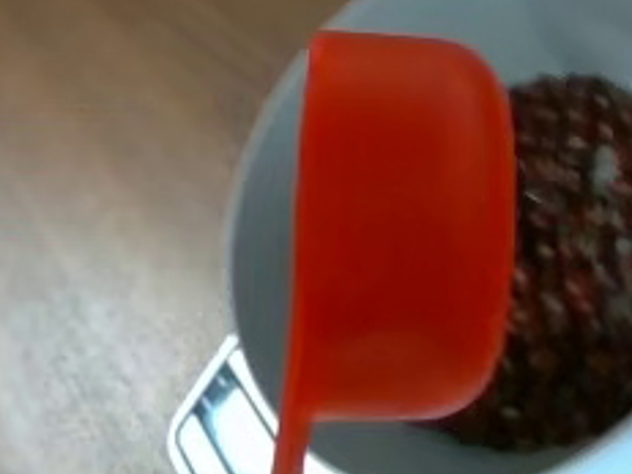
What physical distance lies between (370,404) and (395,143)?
0.031 metres

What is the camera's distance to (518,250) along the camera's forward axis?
216mm

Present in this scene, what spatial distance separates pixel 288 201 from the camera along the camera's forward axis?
228 mm

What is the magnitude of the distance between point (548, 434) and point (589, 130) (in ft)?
0.239

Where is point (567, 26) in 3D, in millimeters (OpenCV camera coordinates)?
(58, -49, 207)

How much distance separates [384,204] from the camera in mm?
104

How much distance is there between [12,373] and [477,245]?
35.1cm

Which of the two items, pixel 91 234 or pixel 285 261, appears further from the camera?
pixel 91 234

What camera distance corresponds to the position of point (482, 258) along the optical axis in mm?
105

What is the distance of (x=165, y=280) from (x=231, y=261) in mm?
149

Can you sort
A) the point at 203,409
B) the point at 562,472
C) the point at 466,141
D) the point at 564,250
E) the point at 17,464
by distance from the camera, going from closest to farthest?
1. the point at 466,141
2. the point at 562,472
3. the point at 564,250
4. the point at 203,409
5. the point at 17,464

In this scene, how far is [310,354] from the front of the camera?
0.103 metres

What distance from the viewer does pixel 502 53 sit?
0.222 meters

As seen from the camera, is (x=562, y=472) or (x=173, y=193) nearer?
(x=562, y=472)

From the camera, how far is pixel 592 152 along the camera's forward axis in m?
0.213

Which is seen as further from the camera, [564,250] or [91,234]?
[91,234]

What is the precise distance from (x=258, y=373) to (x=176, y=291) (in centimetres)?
15.7

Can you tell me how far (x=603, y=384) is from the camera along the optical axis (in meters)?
0.197

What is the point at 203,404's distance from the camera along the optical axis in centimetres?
30.6

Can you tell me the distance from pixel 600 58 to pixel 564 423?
0.278 feet

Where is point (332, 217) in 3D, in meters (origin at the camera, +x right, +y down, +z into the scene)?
(0.002, -0.002, 0.103)

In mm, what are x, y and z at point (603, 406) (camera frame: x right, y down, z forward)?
(63, 37, 196)

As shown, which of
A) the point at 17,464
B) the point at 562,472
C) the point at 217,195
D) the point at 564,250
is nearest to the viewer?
the point at 562,472
